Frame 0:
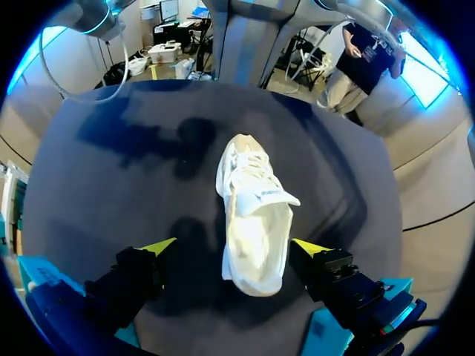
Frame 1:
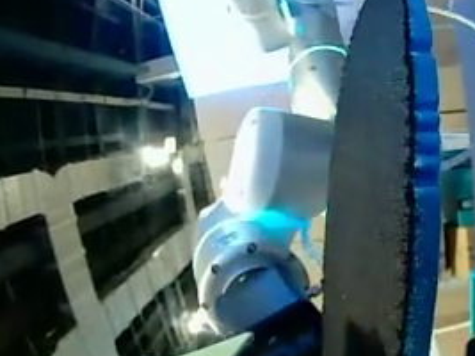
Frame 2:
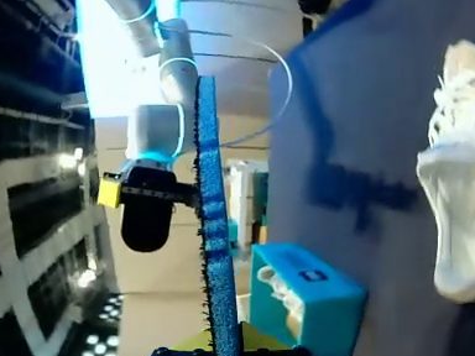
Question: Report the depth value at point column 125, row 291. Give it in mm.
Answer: around 2567 mm

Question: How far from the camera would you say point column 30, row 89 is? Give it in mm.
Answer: around 3739 mm

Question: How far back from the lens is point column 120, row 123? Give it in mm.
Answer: around 2080 mm

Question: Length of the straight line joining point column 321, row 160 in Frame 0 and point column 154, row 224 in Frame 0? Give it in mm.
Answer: around 432 mm

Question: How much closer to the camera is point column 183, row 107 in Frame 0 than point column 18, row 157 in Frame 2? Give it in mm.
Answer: 3253 mm

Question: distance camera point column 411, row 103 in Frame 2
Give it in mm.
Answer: around 339 mm

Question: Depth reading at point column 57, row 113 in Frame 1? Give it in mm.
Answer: around 4512 mm

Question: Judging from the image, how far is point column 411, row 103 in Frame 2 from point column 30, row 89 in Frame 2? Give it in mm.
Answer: around 5748 mm

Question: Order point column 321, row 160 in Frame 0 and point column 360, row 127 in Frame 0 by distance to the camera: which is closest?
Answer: point column 321, row 160 in Frame 0

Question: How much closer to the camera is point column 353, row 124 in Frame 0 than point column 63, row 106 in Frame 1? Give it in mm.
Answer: 4084 mm

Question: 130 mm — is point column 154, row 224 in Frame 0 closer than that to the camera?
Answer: no

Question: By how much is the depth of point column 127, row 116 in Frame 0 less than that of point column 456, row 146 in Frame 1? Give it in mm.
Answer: 1263 mm

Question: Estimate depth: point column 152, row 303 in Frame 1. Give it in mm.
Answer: around 5804 mm

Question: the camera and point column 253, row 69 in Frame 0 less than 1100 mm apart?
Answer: yes

